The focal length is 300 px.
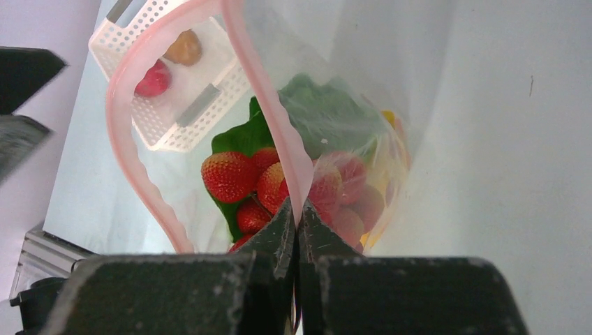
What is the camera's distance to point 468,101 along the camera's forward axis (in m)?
0.378

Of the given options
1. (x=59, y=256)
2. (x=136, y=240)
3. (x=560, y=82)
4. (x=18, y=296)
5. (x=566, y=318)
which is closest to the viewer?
(x=566, y=318)

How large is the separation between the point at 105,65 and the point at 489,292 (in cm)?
66.5

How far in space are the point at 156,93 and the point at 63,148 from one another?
31.7cm

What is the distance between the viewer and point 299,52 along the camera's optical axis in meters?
0.476

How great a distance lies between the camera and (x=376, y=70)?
429 mm

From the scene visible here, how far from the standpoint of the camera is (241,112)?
505mm

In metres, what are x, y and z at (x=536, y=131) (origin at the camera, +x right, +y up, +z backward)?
(0.278, 0.043, -0.346)

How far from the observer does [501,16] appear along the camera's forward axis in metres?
0.377

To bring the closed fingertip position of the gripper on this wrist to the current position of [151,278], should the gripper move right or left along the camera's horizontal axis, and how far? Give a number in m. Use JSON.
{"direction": "left", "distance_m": 0.016}

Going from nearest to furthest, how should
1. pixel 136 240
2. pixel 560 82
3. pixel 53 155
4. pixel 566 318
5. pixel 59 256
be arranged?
pixel 566 318
pixel 560 82
pixel 136 240
pixel 59 256
pixel 53 155

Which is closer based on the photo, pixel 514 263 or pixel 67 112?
pixel 514 263

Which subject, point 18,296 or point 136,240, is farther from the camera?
point 136,240

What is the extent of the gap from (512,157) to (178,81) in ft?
1.792

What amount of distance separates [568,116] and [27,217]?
3.287 feet

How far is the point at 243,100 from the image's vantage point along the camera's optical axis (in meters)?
0.507

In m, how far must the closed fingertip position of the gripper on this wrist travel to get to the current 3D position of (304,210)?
0.029

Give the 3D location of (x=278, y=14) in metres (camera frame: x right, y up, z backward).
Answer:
(-0.033, 0.261, -0.505)

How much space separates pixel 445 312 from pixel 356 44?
46.6 cm

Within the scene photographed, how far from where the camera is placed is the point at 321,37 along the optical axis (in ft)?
1.541

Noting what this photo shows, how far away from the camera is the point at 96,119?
648mm

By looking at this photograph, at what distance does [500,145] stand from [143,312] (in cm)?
42.0

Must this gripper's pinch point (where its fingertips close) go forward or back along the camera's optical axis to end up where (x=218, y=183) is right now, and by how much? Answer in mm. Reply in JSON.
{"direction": "forward", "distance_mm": 266}

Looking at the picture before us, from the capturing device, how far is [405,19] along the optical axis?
1.388ft

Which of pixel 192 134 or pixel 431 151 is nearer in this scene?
pixel 431 151

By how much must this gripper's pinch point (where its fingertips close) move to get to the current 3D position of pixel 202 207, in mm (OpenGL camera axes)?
(-162, -49, -360)

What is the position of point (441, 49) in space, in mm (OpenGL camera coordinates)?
(192, 159, -399)
